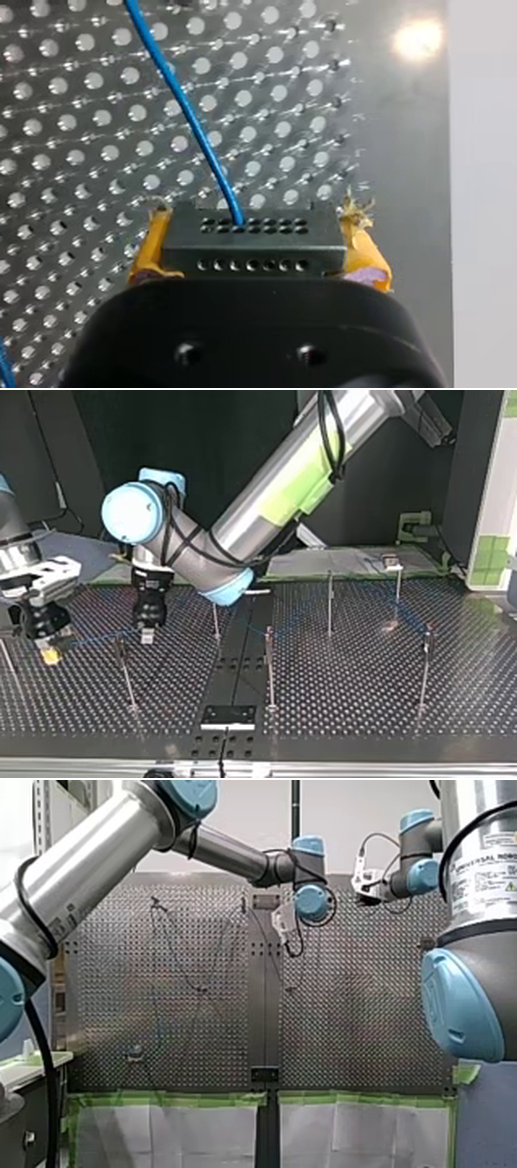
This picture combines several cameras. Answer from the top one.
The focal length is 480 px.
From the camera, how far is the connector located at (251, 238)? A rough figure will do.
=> 0.12 metres
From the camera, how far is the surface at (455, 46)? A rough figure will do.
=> 0.27 metres
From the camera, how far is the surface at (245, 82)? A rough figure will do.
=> 0.27 metres
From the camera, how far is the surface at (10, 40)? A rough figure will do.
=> 0.26 metres
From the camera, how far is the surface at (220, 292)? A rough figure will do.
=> 0.08 metres
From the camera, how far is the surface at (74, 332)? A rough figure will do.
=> 0.31 metres
